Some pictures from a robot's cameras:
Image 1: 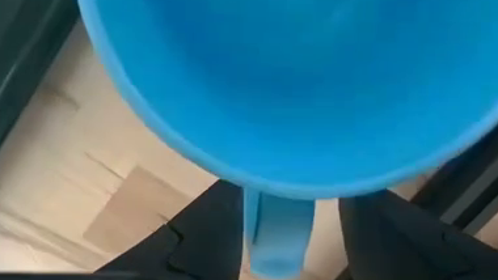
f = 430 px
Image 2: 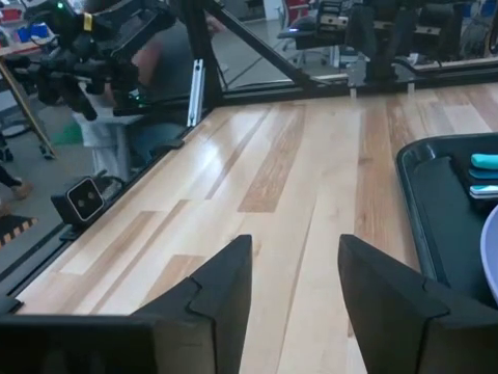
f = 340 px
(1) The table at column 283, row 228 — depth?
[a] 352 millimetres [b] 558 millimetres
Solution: a
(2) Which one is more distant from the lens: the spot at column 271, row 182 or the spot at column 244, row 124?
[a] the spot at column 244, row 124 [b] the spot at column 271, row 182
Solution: a
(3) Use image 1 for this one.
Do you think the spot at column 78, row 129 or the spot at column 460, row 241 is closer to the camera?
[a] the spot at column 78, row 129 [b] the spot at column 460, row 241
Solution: b
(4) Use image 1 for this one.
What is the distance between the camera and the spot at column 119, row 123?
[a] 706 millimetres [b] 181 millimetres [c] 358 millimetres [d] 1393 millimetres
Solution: b
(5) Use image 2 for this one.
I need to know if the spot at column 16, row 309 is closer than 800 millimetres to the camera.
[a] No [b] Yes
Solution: b
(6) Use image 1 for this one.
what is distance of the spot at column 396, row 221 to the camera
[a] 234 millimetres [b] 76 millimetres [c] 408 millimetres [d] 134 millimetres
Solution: b
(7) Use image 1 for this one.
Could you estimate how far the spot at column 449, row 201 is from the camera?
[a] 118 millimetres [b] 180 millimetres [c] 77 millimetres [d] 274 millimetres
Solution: b
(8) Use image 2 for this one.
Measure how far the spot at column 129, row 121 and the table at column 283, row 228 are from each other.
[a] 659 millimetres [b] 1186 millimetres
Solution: a
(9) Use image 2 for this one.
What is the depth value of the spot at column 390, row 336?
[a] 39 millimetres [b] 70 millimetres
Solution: b
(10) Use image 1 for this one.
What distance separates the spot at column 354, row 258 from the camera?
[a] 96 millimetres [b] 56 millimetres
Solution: a
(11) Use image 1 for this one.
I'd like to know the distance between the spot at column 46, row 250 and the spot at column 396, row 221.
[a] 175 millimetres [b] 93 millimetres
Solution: a
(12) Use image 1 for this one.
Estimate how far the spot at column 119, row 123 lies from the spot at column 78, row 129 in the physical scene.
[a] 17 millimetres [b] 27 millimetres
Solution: a
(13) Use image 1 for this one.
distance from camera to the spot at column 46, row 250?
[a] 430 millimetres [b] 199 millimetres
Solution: b
